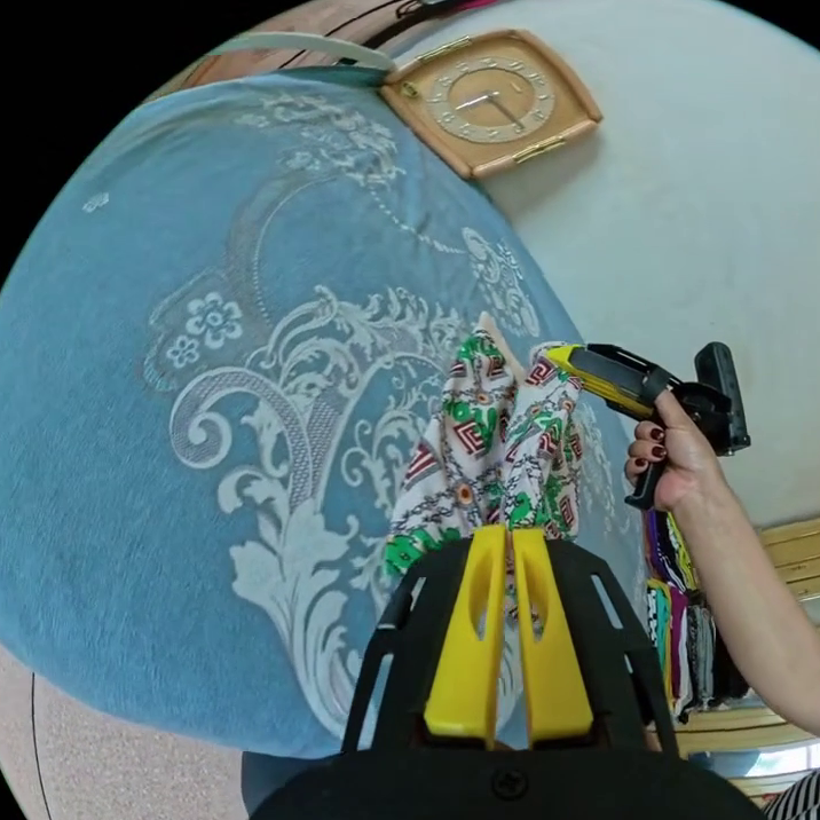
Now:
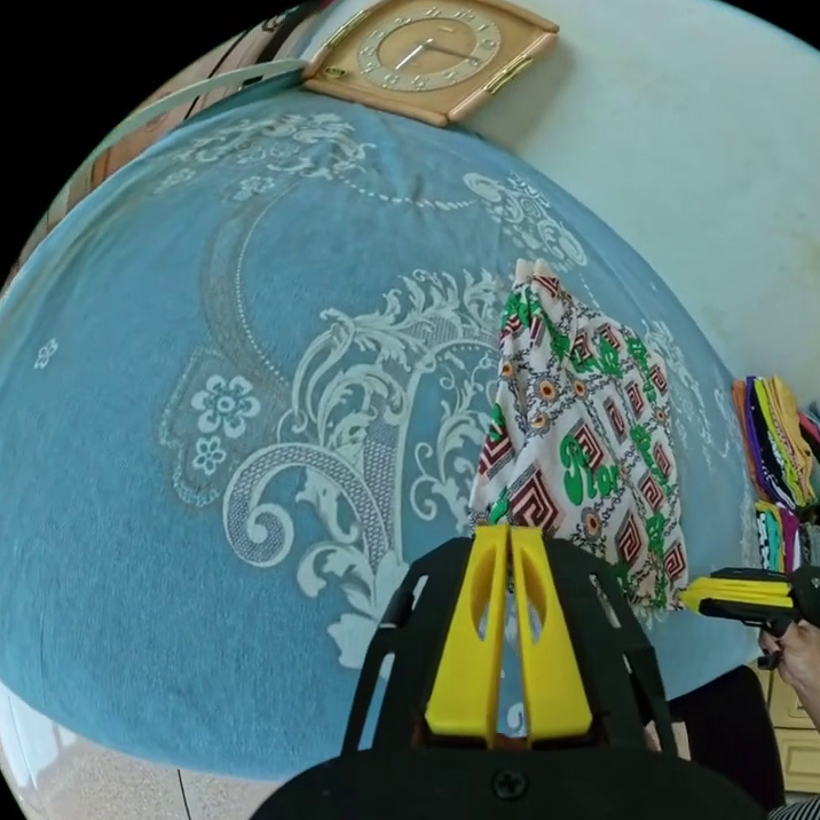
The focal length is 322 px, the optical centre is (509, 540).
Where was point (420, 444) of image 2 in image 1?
[362, 421]
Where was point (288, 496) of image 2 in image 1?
[235, 415]
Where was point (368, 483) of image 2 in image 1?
[308, 434]
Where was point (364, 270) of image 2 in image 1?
[361, 270]
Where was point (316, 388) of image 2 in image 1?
[291, 341]
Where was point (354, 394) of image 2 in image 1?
[320, 359]
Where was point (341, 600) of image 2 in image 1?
[252, 526]
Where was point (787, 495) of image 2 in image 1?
[678, 576]
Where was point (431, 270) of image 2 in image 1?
[411, 292]
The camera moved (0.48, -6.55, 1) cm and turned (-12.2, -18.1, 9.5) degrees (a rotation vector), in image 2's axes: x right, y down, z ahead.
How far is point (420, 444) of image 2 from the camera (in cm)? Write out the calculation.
In image 1: (362, 421)
Lens distortion: too large to triangulate
Depth by eye ≈ 25.0 cm
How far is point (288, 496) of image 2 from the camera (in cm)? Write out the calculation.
In image 1: (235, 415)
Lens distortion: too large to triangulate
Depth by eye ≈ 18.2 cm
